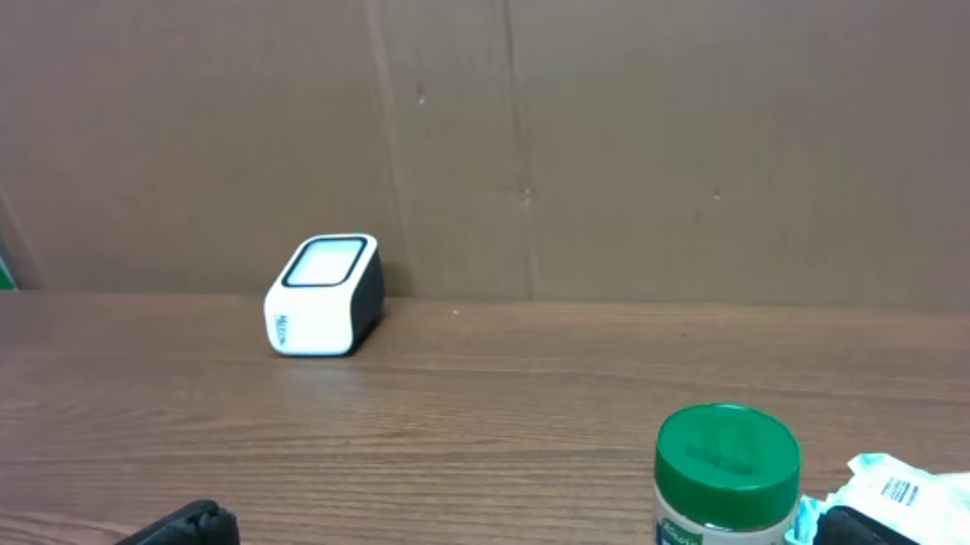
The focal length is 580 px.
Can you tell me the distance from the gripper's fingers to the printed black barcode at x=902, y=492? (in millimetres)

241 mm

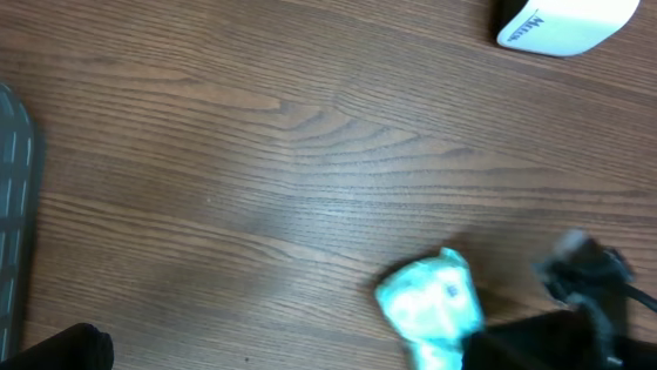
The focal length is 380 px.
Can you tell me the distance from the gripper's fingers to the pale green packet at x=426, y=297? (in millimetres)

261 mm

